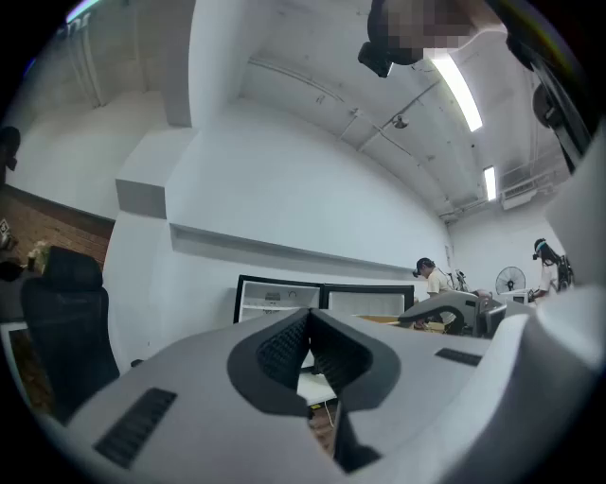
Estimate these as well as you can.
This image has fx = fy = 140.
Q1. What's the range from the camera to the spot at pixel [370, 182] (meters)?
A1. It's about 1.723 meters away.

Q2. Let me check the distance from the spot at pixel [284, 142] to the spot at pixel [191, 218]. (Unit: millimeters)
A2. 1094 millimeters or so.

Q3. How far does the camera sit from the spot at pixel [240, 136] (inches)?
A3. Close to 40.9 inches.

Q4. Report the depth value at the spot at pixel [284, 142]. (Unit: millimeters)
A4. Roughly 1241 millimeters from the viewpoint.

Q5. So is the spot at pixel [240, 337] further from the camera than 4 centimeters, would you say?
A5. yes

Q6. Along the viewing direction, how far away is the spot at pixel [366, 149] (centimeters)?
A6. 180.3 centimeters.

